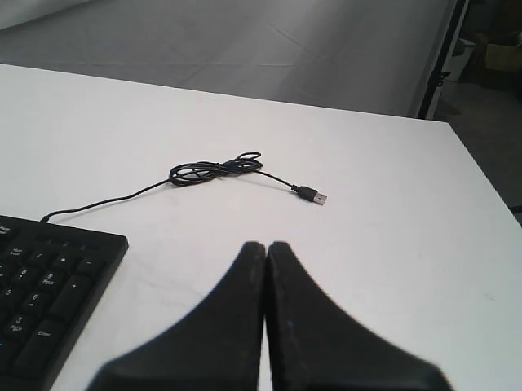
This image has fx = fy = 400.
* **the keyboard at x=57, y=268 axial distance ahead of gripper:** 0.149 meters.
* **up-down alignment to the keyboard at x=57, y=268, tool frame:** 0.086 meters down.
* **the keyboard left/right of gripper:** Left.
